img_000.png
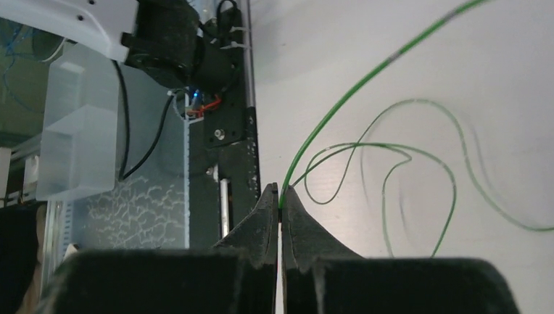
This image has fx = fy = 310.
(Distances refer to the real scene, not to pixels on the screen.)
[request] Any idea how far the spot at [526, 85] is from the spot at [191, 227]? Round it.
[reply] roughly 16 inches
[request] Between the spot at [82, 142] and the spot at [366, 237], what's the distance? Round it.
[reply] roughly 19 inches
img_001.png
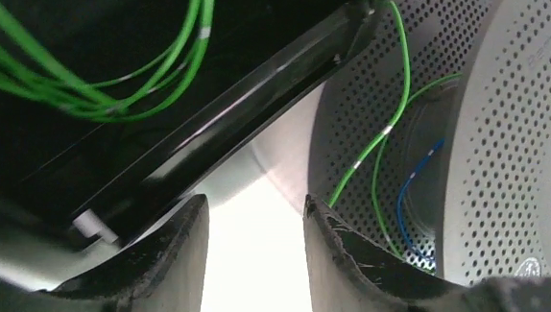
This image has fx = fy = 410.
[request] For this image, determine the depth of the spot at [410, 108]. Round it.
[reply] roughly 8 inches
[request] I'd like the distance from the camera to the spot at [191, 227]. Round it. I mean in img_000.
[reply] roughly 17 inches
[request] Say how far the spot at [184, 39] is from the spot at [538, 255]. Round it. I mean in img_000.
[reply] roughly 15 inches
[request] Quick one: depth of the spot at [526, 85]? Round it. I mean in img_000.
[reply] roughly 10 inches
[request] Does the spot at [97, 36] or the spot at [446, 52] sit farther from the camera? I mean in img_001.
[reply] the spot at [446, 52]
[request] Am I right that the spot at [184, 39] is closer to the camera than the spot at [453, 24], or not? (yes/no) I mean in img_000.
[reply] no
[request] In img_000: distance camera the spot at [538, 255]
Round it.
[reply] roughly 9 inches
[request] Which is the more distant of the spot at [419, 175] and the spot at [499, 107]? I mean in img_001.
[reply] the spot at [419, 175]
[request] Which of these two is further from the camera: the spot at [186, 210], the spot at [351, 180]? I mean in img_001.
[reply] the spot at [351, 180]
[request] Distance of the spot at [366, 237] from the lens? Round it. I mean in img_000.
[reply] roughly 12 inches
